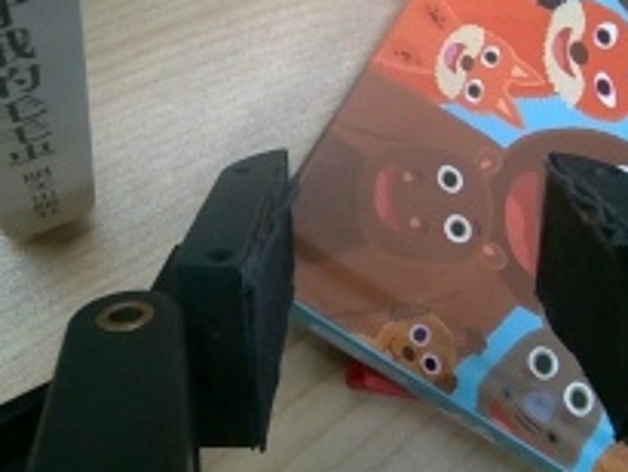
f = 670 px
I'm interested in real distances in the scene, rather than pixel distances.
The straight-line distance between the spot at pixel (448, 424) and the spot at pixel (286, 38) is 0.09 m.
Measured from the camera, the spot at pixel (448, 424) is 0.14 m away.
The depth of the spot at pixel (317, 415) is 0.13 m.
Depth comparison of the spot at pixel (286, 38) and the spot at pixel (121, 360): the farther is the spot at pixel (286, 38).
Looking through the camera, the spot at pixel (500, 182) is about 0.13 m away.
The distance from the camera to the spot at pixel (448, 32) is 0.13 m.
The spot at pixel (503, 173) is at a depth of 0.13 m.
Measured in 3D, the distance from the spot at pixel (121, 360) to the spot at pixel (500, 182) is 0.09 m.
